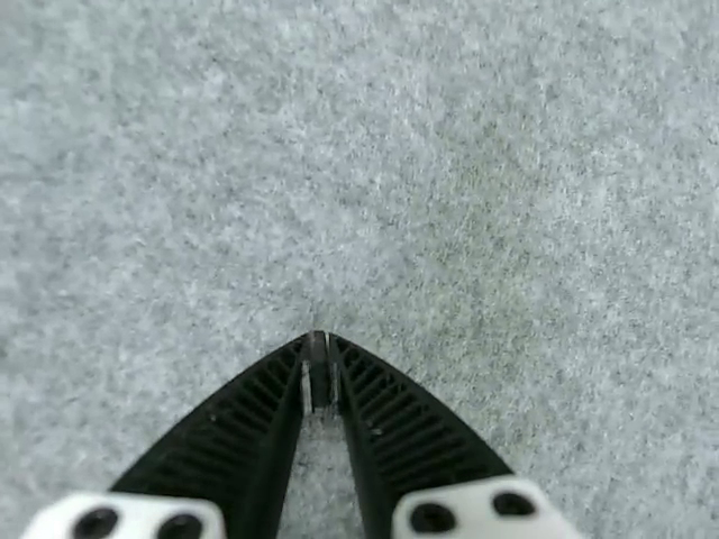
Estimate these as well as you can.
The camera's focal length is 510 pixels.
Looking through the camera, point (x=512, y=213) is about 154mm away.
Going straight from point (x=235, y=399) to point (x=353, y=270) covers 51mm.
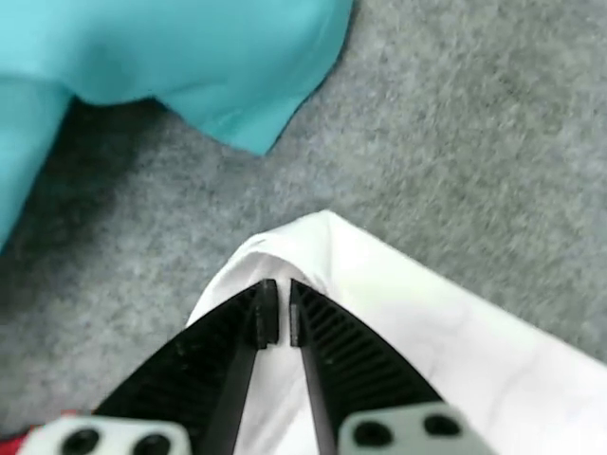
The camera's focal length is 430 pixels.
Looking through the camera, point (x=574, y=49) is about 125mm away.
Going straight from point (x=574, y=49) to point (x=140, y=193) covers 130mm.
